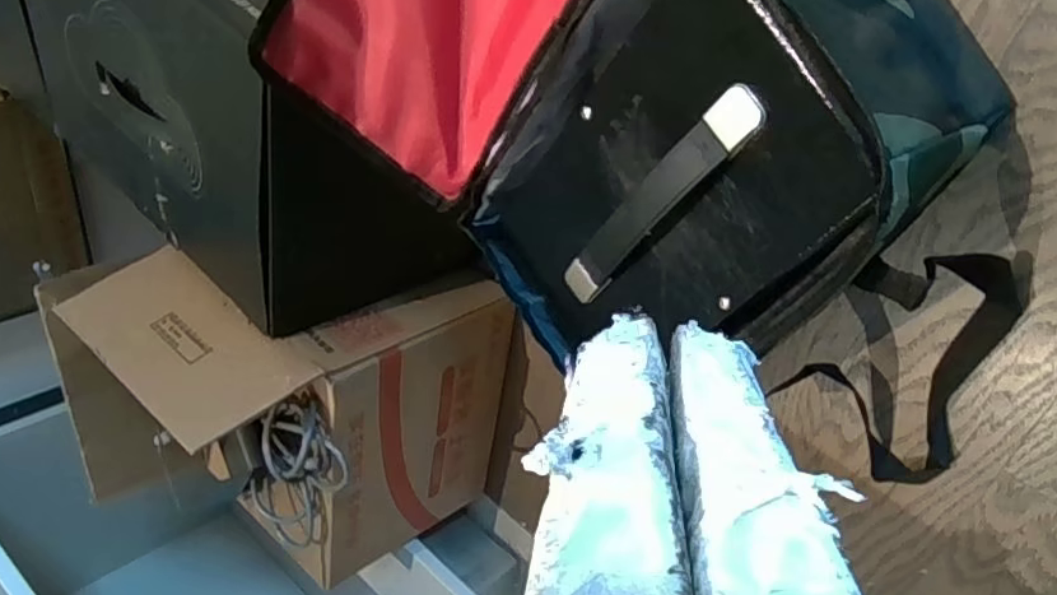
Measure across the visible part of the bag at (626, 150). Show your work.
Physical span ≈ 41.0 cm
Edge pixels: (355, 150), (974, 150)
Apparent span = 974 − 355 = 619 px
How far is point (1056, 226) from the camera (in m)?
0.499
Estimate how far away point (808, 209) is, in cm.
44.1
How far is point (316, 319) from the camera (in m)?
0.721
